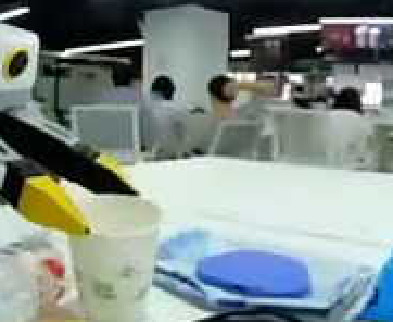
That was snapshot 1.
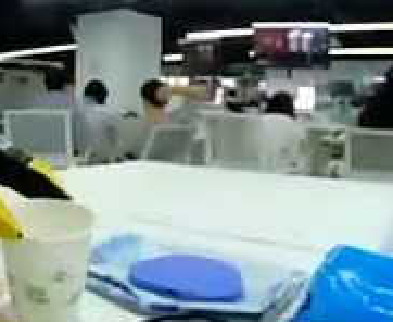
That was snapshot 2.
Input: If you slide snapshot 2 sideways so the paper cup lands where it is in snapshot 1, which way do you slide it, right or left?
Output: Right
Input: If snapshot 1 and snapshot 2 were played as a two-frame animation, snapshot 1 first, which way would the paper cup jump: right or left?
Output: Left
